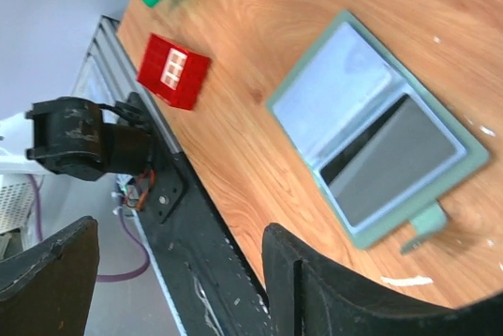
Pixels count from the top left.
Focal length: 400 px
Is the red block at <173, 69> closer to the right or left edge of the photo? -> left
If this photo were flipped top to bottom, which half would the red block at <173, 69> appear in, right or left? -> left
